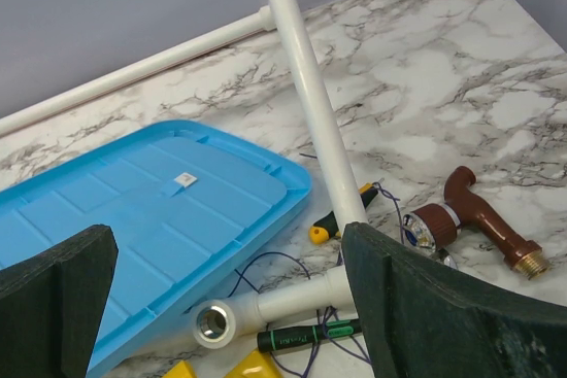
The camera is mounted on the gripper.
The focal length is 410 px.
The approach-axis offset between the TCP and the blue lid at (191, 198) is 16.3 centimeters.
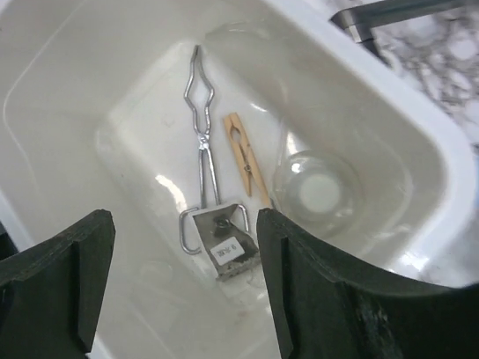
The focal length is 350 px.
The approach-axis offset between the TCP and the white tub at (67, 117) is 20.9 centimeters.
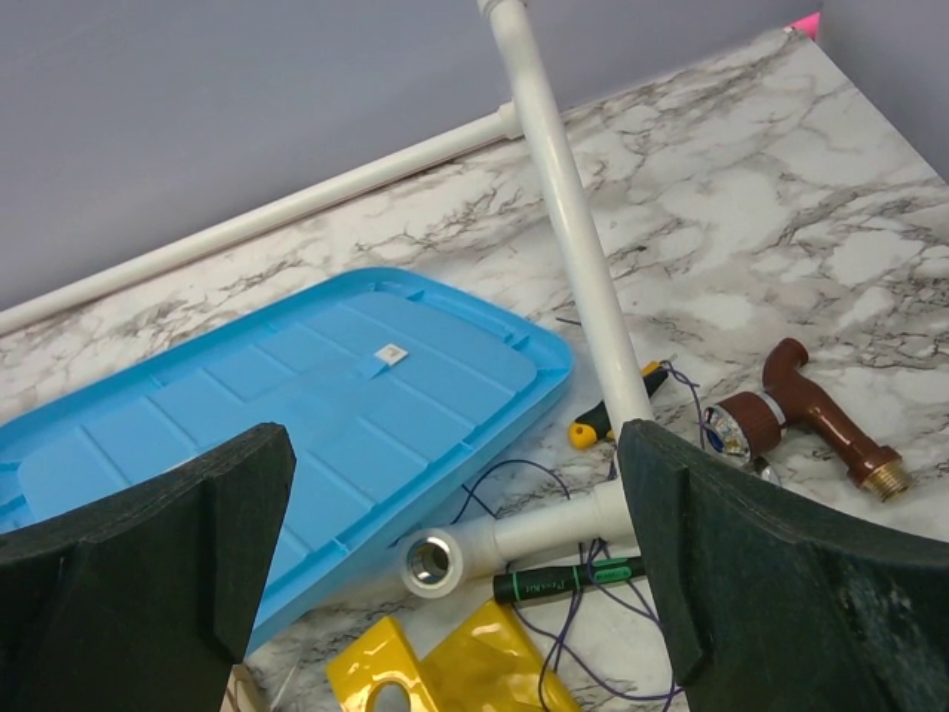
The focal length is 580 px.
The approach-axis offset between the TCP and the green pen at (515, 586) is 3.4 centimeters.
